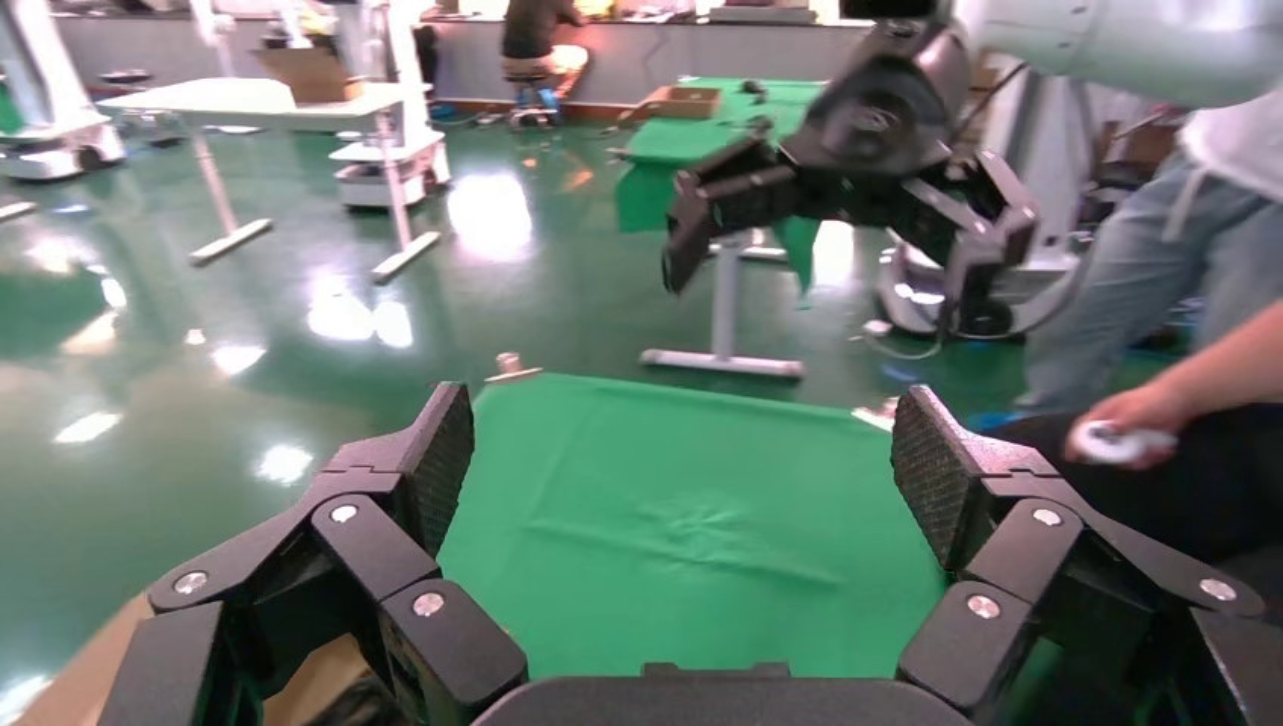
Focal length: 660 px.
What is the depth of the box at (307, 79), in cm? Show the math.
Physical size ≈ 19.5 cm
Opposite edges: (307, 49), (308, 102)
Size in pixels = √((308 − 307)² + (102 − 49)²) = 53 px
Distance = focal length × physical size / size in pixels = 660 × 19.5 / 53 = 242.8 cm
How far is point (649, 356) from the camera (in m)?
2.291
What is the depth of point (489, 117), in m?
4.909
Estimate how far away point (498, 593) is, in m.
0.638
